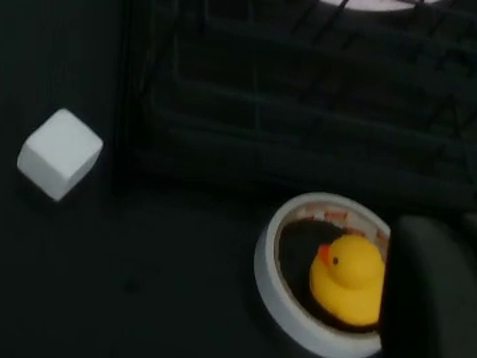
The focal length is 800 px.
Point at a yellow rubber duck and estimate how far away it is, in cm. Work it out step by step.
Position in the image: (347, 268)
Endpoints: (341, 320), (352, 234)
Size in pixels = sqrt((352 - 341)^2 + (320 - 234)^2) = 87 px
Physical size: about 4.9 cm
Distance from the camera = focal length * physical size / size in pixels = 800 * 4.9 / 87 = 45.1 cm
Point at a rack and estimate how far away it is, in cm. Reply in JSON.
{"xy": [429, 107], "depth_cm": 60.4}
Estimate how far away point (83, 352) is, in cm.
42.9
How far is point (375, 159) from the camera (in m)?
0.552
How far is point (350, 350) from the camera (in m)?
0.452
